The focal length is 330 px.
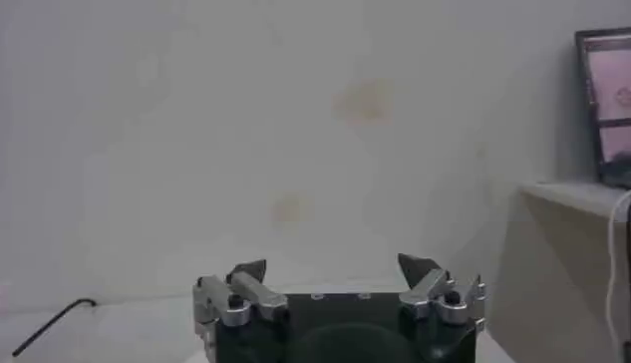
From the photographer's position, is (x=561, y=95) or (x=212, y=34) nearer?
(x=212, y=34)

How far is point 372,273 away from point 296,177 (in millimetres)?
236

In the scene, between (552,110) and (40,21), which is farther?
(552,110)

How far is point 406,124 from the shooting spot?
0.577 metres

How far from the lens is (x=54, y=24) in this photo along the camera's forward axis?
0.503 metres

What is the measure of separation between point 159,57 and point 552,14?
0.675 metres

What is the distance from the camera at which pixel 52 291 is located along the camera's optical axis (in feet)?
1.890

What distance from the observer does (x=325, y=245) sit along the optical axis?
0.604 m

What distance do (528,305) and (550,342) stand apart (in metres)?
0.106

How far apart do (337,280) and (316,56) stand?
402 millimetres

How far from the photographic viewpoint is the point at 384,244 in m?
0.613

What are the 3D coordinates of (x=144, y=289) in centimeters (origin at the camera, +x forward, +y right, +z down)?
(58.8, -31.3, 19.7)

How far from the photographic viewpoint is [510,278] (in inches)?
25.56

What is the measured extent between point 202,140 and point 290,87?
0.174m

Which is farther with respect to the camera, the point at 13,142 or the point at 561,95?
the point at 561,95

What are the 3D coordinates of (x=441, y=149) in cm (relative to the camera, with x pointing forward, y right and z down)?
(59.1, 22.9, -5.9)

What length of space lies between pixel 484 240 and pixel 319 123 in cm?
39.7

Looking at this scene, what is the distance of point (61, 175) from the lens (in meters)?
0.545

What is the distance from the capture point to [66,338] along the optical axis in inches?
19.32

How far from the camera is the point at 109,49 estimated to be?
0.516m

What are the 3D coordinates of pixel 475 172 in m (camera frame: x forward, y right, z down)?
(0.605, 0.300, -0.018)
